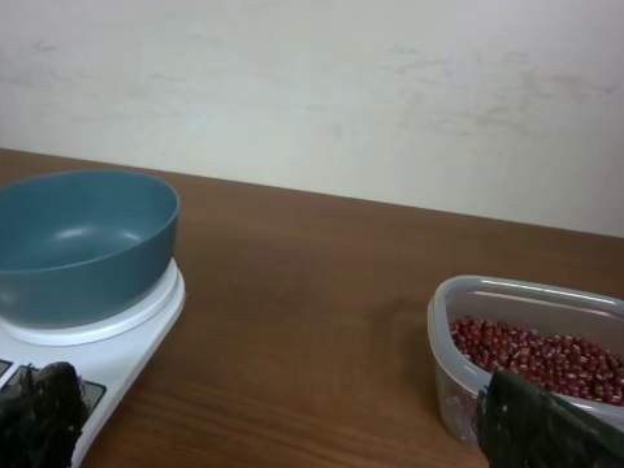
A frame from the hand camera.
1. what is distance of pixel (610, 133) to the camera
Roughly is fine.
53cm
2. How far does the camera sit from pixel (542, 233)? Roughly is fine.
58cm
3. Pixel (113, 78) — depth? Roughly is fine.
61cm
